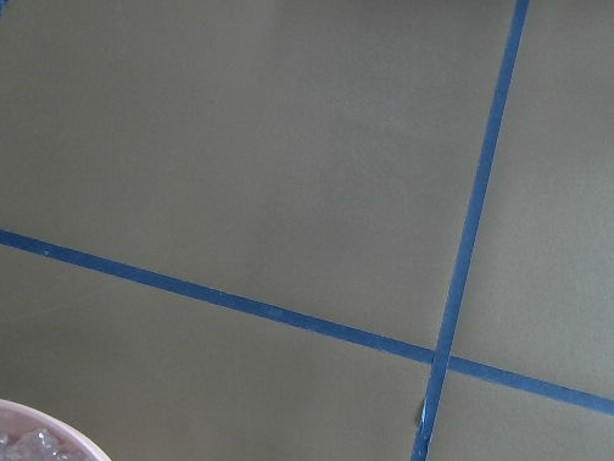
- pixel (440, 138) depth value (inches): 17.0
- proximity winner pixel (279, 25) vs pixel (18, 304): pixel (18, 304)
- nearer to lens (pixel (374, 399) / pixel (591, 44)): pixel (374, 399)
- pixel (426, 427) depth from viewpoint (inches): 14.8
